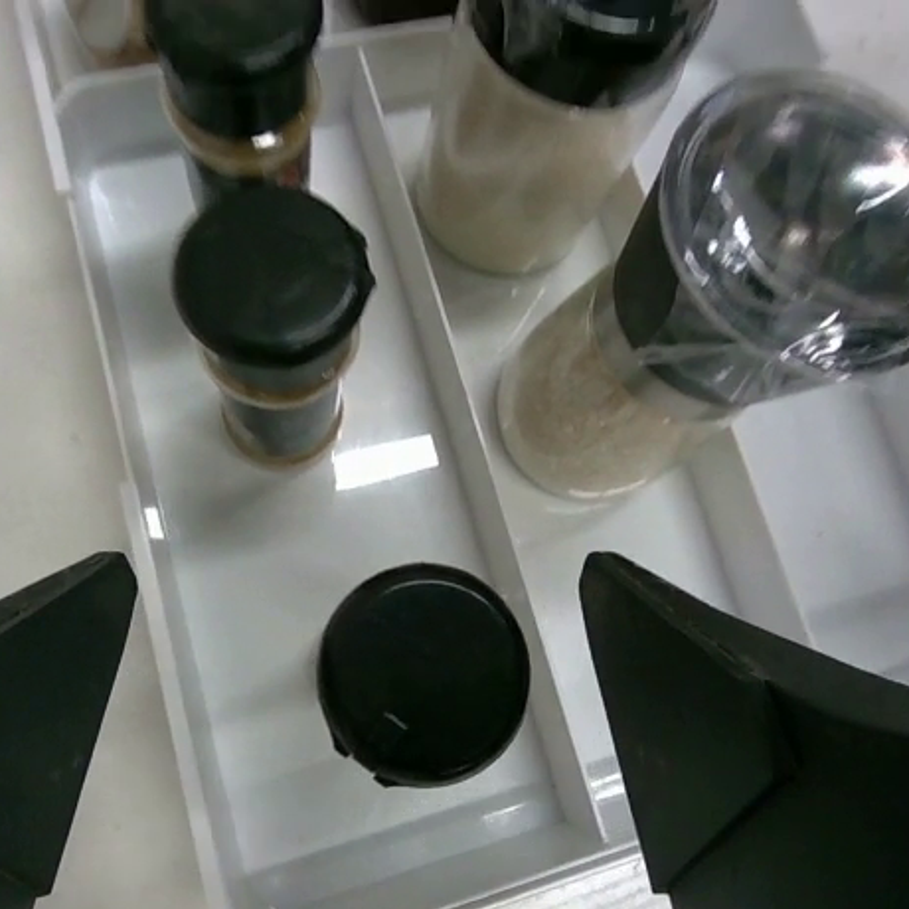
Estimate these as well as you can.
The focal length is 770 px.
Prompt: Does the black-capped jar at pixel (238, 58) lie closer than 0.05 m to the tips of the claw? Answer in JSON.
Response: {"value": false}

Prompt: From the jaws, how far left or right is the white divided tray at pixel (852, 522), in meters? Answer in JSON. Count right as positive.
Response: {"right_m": 0.175}

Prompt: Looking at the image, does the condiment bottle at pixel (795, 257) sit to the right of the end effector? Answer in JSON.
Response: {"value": true}

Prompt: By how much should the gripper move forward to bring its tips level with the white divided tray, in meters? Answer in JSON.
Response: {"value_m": 0.082}

